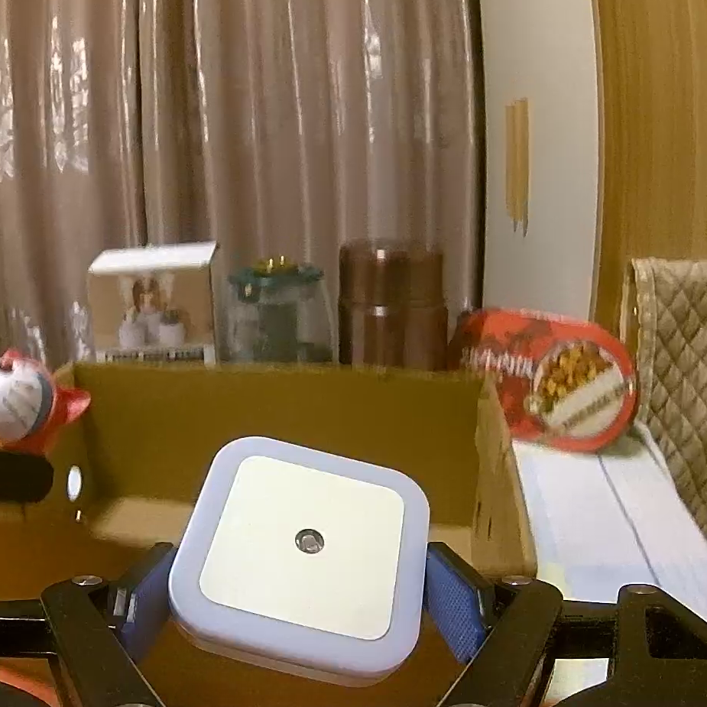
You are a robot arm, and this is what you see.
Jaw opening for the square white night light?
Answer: From the image, the width of the square white night light is estimated at 5.7 centimeters.
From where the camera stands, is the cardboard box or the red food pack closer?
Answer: Comparing the cardboard box and the red food pack, the smaller distance from the camera belongs to the cardboard box.
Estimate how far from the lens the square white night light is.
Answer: From the look of it, the square white night light is 13.0 centimeters from the camera.
